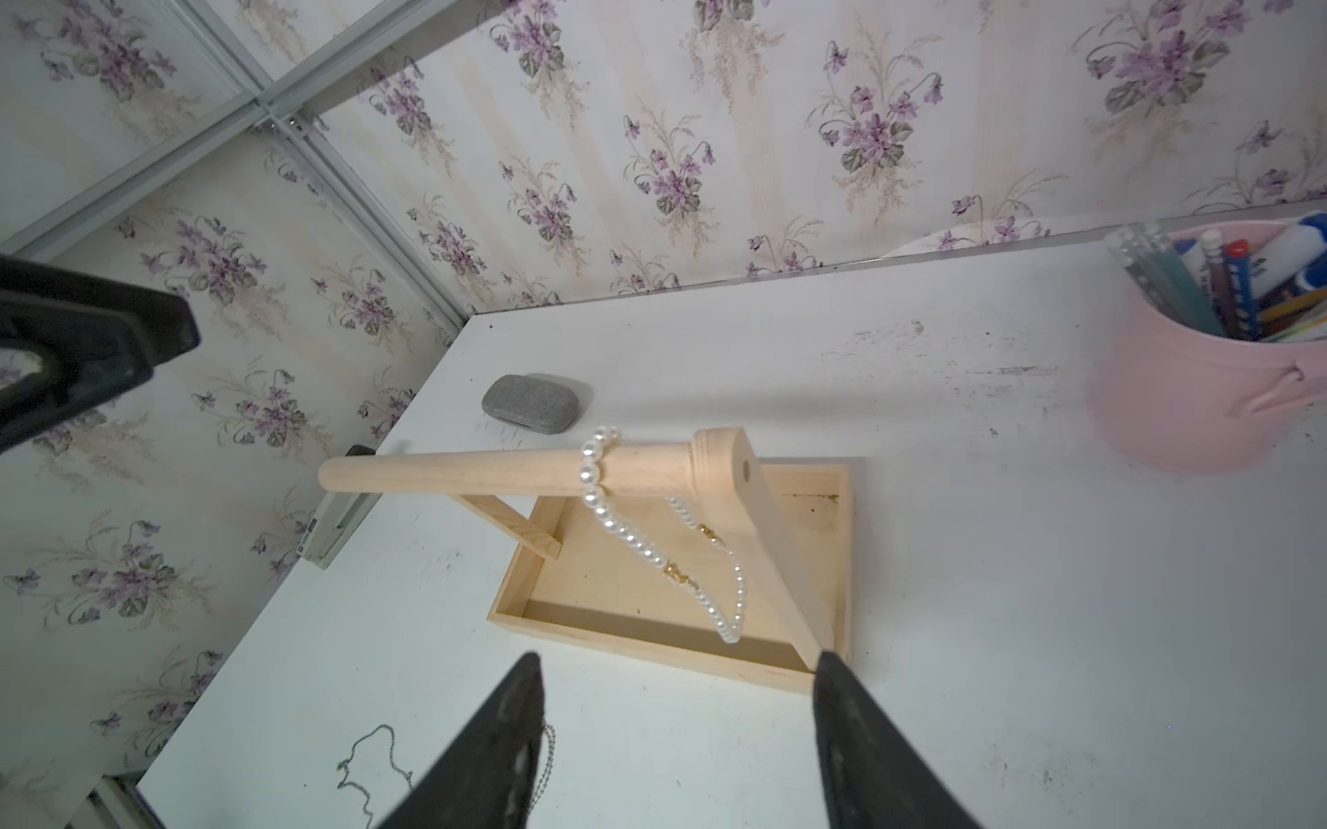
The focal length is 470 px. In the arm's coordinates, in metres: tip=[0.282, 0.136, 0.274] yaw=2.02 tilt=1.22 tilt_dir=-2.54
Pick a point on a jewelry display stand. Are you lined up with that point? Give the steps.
Jewelry display stand: pixel (582, 594)
Going straight down, the gripper lands at: (839, 800)
Error right in the image ≈ -0.197 m
Error up in the image ≈ 0.145 m
Image right, in the arm's axes = (cos(yaw), sin(yaw)) = (cos(2.02), sin(2.02)) = (-0.434, 0.901)
Image up, in the arm's axes = (-sin(yaw), cos(yaw)) = (-0.901, -0.434)
Move = error right · image right + error up · image up = -0.197 · (-0.434, 0.901) + 0.145 · (-0.901, -0.434) = (-0.045, -0.240) m
Goal = tip + move = (0.282, 0.136) + (-0.045, -0.240) = (0.237, -0.104) m
Length of the move = √((-0.045)² + (-0.240)²) = 0.244 m
Lined up (within 0.02 m)? 0.244 ≥ 0.02, so no
